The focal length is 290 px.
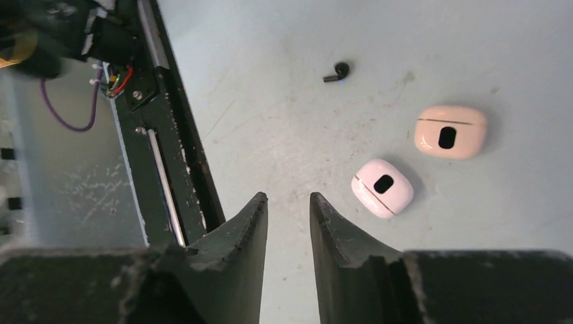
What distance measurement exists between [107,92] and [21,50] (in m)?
0.397

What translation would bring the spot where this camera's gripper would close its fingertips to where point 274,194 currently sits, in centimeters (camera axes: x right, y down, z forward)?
(-1.6, 2.0, 19.6)

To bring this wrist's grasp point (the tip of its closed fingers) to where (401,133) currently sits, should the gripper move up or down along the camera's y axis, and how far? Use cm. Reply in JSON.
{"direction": "up", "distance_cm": 4.5}

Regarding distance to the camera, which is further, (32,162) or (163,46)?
(32,162)

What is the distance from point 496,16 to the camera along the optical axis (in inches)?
9.75

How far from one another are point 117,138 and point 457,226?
0.510 metres

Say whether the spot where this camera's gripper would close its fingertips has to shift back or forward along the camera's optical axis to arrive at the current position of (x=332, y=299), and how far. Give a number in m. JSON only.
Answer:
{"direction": "back", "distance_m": 0.081}

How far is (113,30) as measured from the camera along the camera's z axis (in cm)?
42.1

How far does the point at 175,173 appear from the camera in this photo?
16.65 inches

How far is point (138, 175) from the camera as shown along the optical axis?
457 mm

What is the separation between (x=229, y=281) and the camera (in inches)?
2.37

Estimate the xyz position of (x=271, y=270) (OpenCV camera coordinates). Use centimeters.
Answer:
(-2.1, 12.8, 34.4)

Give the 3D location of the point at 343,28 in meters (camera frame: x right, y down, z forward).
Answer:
(0.059, -0.144, 0.312)

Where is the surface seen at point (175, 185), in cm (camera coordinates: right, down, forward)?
(-16.5, 3.3, 42.2)

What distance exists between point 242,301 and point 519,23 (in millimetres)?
303

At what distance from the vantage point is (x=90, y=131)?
0.532 m

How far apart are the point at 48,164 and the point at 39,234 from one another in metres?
0.150

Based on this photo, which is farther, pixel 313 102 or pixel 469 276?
pixel 313 102

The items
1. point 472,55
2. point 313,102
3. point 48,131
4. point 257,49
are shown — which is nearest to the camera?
point 472,55

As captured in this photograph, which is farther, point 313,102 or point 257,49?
point 257,49

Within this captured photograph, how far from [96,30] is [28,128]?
0.428 m

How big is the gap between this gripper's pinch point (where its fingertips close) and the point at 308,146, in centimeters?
18.2

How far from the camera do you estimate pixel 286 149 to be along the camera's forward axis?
340 millimetres

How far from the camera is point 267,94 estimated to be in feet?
1.163

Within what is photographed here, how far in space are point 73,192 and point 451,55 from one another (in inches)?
25.42

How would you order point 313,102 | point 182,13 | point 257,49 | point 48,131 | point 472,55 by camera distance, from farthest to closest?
1. point 48,131
2. point 182,13
3. point 257,49
4. point 313,102
5. point 472,55

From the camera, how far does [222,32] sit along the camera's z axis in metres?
0.392
